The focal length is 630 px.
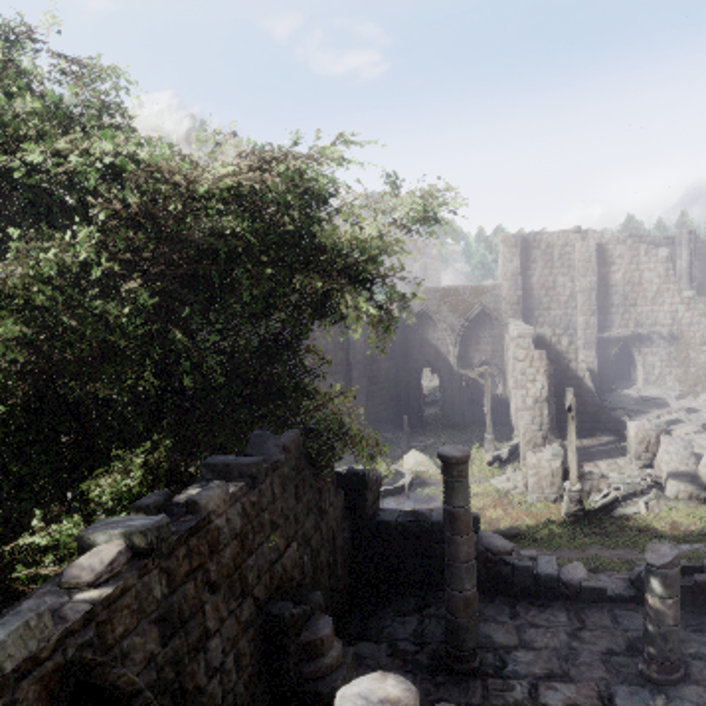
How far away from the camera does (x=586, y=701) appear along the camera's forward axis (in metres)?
10.7

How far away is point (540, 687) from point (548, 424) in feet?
62.7

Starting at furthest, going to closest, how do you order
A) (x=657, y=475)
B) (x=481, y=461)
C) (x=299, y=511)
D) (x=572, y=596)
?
(x=481, y=461) → (x=657, y=475) → (x=572, y=596) → (x=299, y=511)

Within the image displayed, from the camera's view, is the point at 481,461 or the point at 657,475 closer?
the point at 657,475

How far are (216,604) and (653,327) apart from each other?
41.3 meters

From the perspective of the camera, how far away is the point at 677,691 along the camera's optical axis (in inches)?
422

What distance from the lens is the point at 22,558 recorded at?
759 centimetres

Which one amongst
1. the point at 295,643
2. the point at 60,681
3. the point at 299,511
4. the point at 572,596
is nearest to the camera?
the point at 60,681

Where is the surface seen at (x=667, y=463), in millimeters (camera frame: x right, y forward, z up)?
(12671, 25176, -4424)

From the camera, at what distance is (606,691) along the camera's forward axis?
10.9 meters

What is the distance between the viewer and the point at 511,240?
43.1 metres

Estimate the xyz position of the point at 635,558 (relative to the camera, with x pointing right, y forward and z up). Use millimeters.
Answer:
(8762, 19581, -6314)

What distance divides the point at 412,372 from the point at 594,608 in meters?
31.9

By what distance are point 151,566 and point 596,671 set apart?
8.85 m

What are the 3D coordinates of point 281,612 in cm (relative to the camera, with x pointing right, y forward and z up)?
(-93, 887, -348)

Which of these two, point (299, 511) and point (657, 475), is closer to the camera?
point (299, 511)

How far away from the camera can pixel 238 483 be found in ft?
28.2

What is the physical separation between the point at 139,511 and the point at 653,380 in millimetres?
42132

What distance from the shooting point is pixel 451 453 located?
11.3 m

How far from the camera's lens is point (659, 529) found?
2170 centimetres

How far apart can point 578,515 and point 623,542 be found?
2393 millimetres

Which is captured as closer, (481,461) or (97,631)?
(97,631)

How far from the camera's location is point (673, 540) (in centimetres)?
2072
